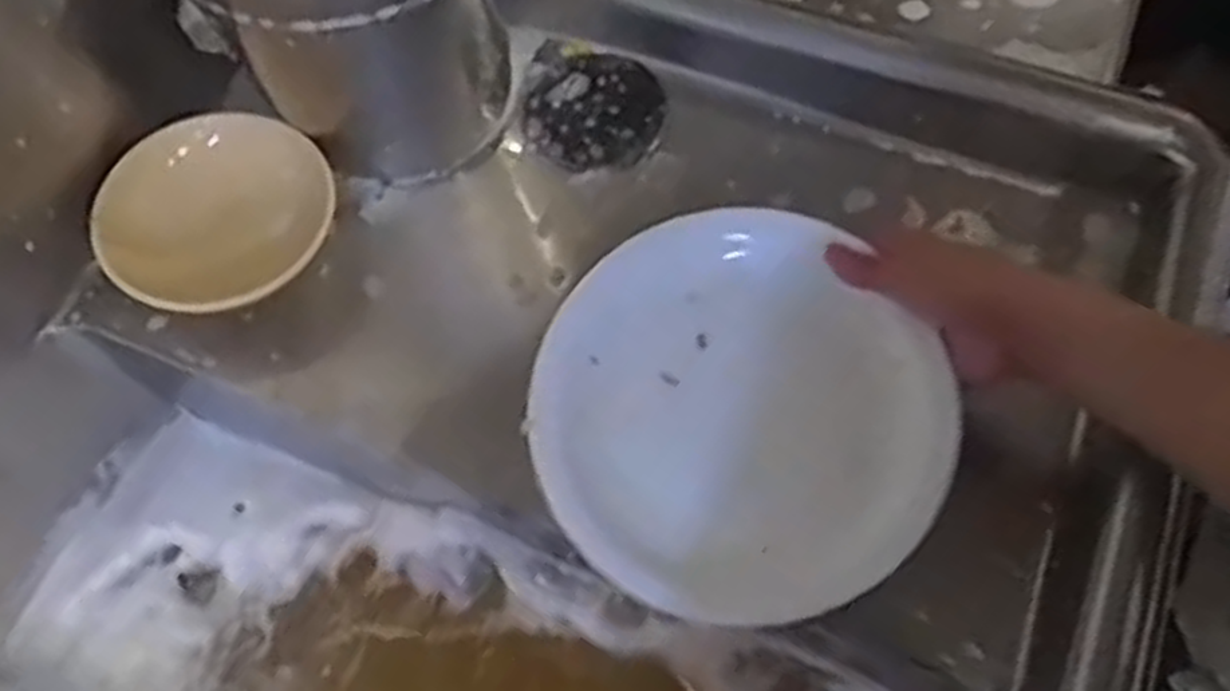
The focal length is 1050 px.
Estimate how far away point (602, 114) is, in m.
0.717
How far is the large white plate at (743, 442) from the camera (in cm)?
58.1
